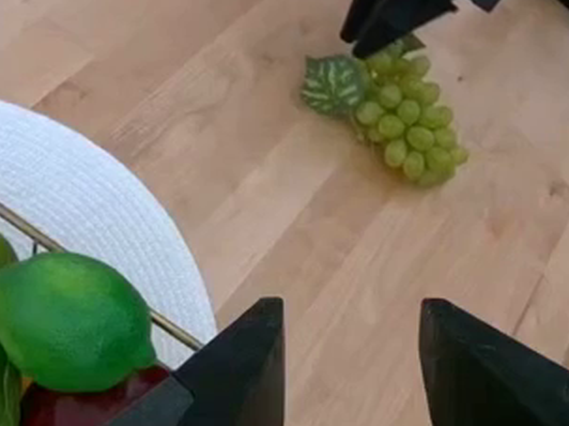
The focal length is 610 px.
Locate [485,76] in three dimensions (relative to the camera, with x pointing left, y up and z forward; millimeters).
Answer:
(-190, 129, 572)

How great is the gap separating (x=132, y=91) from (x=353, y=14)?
7.08 inches

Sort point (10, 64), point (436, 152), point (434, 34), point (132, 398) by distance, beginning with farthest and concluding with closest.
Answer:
point (434, 34) → point (436, 152) → point (10, 64) → point (132, 398)

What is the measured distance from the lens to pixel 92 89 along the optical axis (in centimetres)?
43.8

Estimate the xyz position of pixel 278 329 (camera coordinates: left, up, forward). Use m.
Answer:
(0.001, -0.018, 0.092)

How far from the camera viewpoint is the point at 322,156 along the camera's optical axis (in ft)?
1.569

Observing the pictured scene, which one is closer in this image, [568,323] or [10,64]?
[10,64]

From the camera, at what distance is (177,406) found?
0.217 feet

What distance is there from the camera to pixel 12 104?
415 mm

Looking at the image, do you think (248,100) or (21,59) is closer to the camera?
(21,59)

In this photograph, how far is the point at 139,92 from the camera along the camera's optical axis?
449 millimetres

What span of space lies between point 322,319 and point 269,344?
347 millimetres

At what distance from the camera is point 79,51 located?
44.7cm

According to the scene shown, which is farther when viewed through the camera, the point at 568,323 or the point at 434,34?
the point at 434,34

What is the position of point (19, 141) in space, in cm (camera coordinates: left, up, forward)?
(17.4, 4.7, 40.3)

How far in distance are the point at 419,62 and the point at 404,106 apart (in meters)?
0.041

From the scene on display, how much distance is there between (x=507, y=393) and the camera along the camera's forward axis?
6.8 cm

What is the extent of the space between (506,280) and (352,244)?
0.446ft

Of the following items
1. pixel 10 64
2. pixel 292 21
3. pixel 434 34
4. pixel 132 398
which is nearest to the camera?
pixel 132 398

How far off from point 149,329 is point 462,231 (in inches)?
12.60

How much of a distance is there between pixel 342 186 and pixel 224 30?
160 mm

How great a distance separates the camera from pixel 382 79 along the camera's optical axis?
46.6cm

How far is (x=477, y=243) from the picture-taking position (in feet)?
1.620
